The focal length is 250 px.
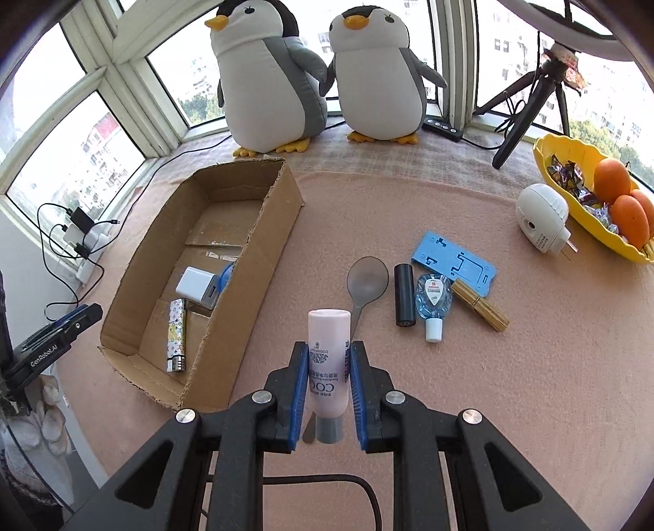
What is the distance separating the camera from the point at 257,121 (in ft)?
1.054

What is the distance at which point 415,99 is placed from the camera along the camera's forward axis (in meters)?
0.251

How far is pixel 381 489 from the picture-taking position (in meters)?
0.141

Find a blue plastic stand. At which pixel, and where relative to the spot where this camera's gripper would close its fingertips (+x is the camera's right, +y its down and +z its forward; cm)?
(456, 262), offset (11.4, -5.7, 7.8)

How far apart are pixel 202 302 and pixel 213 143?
1.454 ft

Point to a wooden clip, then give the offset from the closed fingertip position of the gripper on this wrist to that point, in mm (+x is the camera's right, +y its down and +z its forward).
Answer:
(482, 306), offset (123, -18, 46)

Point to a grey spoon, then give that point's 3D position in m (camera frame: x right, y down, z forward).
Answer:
(367, 282), at (0.034, -0.002, 0.216)

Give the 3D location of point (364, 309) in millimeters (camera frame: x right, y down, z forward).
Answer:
(31, 22, 214)

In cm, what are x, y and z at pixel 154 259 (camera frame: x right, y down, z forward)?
(-22.0, -3.2, 26.5)

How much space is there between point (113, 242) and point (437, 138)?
2.172 feet

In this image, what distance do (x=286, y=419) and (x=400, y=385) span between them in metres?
0.131

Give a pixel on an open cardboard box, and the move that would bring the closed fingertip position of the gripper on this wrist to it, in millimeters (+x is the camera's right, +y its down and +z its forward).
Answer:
[282,213], offset (-47, -107, 113)

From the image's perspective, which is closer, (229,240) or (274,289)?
(274,289)

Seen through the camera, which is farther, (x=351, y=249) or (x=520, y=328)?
(x=351, y=249)

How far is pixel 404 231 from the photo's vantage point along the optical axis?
9.51 inches

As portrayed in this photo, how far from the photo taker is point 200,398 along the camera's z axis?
15.9 centimetres

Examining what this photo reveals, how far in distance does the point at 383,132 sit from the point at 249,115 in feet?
0.674

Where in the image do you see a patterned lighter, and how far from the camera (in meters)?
(177, 335), 0.226 meters

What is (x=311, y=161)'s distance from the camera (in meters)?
0.335

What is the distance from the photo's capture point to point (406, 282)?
0.201 metres

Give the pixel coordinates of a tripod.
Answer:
(527, 110)

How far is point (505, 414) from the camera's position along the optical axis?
143 mm

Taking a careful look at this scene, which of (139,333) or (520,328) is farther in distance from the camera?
(139,333)
